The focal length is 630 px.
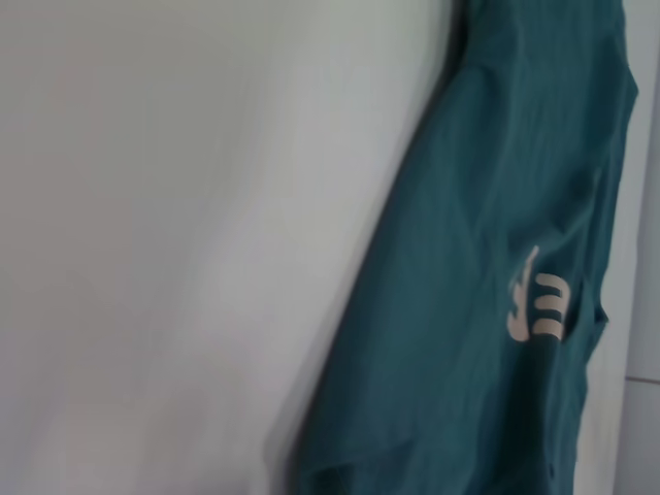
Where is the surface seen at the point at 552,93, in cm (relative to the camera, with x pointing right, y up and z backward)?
(15.7, 10.9, -43.5)

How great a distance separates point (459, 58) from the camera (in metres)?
0.310

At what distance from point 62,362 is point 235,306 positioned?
0.185 feet

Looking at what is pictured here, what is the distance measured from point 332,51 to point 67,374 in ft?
0.448

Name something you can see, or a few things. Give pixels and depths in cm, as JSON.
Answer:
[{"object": "lettering", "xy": [554, 303], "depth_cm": 42.4}, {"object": "shirt", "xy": [485, 289], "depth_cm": 32.0}]

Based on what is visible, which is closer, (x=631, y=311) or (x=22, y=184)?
(x=22, y=184)

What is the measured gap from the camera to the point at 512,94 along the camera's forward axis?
0.318 metres

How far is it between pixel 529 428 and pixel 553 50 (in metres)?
0.252

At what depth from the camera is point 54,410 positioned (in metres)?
0.136

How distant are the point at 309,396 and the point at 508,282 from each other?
6.61 inches

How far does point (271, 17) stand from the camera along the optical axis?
0.616ft

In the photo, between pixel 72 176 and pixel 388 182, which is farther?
pixel 388 182

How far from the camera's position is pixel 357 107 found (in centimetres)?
23.3

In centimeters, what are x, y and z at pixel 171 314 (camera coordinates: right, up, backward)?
(-3.9, -1.6, -16.3)

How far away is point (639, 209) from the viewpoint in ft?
3.277

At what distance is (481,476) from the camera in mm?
361

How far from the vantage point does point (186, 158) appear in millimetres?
163

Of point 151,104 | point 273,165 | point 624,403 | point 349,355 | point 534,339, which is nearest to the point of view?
point 151,104
